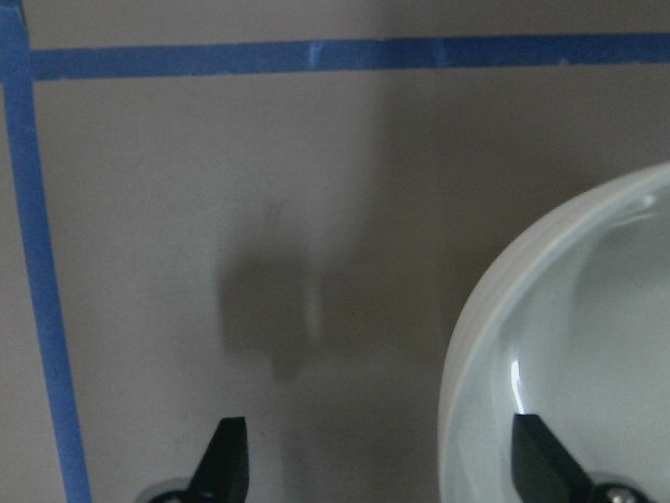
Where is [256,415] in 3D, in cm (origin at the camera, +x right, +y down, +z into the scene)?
(-3.0, 6.3, 19.1)

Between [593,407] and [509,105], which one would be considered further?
[593,407]

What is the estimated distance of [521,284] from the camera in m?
0.169

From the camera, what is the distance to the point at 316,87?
168mm

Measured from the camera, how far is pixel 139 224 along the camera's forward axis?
0.579ft

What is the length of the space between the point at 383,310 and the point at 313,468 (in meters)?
0.070

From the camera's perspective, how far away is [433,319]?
0.184 m

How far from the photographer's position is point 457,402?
7.00 inches

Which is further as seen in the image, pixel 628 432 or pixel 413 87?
pixel 628 432

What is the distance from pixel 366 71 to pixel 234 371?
11.8 centimetres

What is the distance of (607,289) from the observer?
0.602 ft

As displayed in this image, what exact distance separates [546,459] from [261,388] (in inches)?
4.14

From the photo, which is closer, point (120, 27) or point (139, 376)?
point (120, 27)

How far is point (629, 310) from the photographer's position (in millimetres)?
185

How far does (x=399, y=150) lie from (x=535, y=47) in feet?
0.185

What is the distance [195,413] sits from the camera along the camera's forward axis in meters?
0.190

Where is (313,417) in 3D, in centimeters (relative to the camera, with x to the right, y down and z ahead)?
(-0.8, 6.4, 19.2)

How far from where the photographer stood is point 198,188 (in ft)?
0.573

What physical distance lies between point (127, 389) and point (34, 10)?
0.441ft

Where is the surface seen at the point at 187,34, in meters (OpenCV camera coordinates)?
(-0.049, -0.071, 0.164)

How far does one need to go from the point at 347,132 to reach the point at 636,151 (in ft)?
0.336
